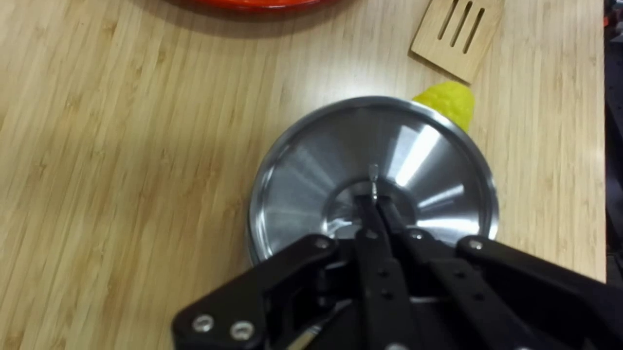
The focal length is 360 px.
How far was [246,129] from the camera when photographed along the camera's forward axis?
25.4cm

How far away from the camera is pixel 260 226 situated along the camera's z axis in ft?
0.55

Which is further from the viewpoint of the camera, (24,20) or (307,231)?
(24,20)

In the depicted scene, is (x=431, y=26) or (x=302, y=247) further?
(x=431, y=26)

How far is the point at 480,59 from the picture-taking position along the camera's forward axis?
292mm

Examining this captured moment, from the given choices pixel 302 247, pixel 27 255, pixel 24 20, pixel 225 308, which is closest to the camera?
pixel 225 308

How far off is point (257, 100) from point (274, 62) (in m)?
0.03

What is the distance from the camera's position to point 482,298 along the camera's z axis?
0.289 feet

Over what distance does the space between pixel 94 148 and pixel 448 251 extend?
0.23m

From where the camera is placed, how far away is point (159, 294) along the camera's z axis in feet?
0.75

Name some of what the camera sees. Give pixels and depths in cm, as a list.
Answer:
- silvery lid [312, 180]: 17.3 cm

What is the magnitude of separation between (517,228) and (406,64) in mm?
154

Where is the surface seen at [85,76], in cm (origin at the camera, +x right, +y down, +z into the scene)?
(-15.3, -6.8, 24.2)

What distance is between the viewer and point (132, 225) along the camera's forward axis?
23.3cm

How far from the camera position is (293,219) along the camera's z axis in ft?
0.56

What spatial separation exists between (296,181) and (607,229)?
423mm

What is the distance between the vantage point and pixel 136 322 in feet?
0.74

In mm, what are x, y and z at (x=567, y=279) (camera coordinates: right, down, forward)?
(73, 29, 102)
